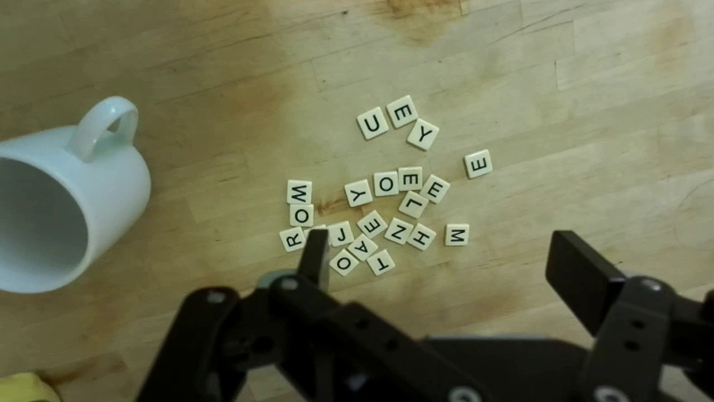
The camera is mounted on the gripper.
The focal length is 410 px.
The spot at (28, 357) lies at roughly 14.3 inches from the camera.
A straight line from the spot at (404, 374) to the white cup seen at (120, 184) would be 9.5 inches long.
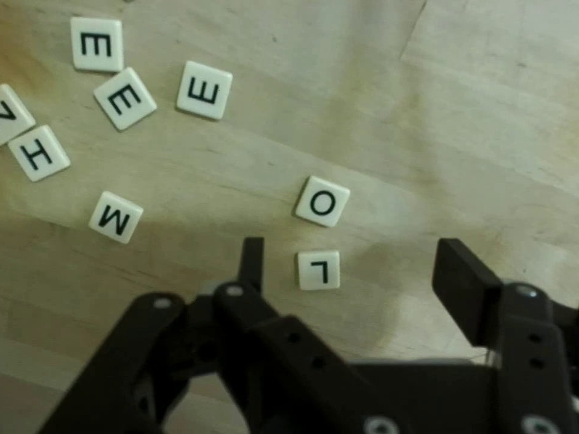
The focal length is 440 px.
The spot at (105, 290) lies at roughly 8.2 inches from the camera.
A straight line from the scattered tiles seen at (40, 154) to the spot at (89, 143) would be 0.8 inches long.
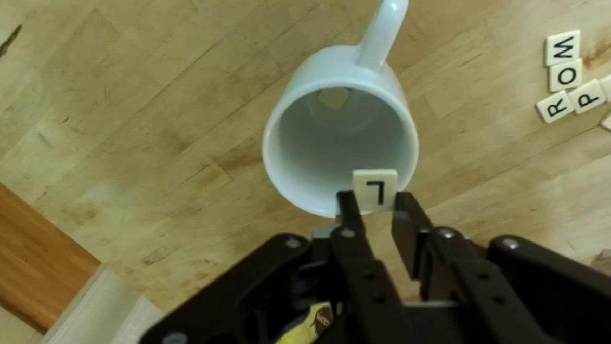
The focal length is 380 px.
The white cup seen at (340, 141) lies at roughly 11.3 inches from the camera.
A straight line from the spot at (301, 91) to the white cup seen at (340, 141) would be 4.1 inches long.
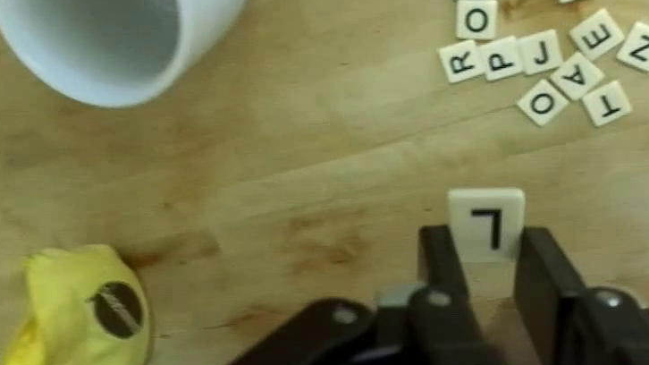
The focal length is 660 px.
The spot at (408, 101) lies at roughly 13.8 inches from the camera.
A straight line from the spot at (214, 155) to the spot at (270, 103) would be 2.0 inches long.
